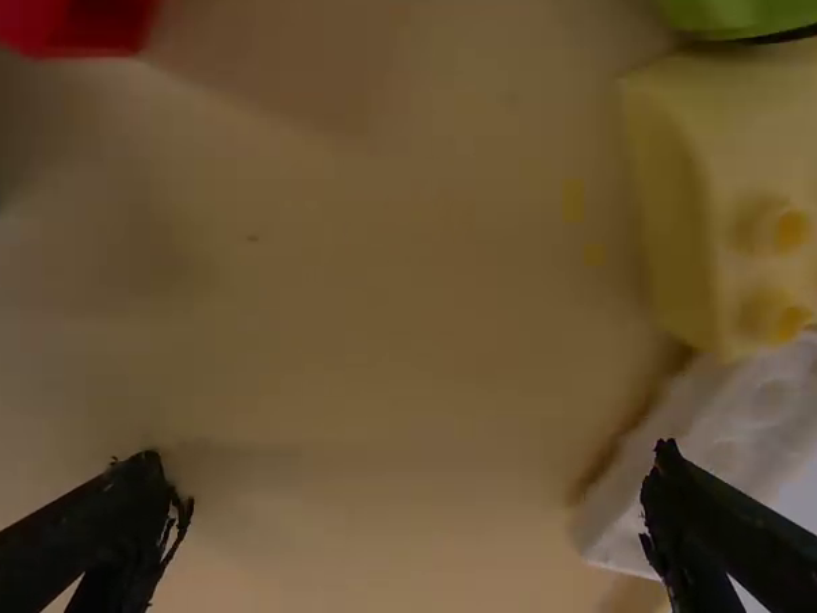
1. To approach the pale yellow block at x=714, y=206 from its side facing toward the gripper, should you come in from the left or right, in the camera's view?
Left
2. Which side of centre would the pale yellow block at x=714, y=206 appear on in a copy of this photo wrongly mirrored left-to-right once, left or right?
Left
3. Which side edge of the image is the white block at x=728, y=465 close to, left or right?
Right
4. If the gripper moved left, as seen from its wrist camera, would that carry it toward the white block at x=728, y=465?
No
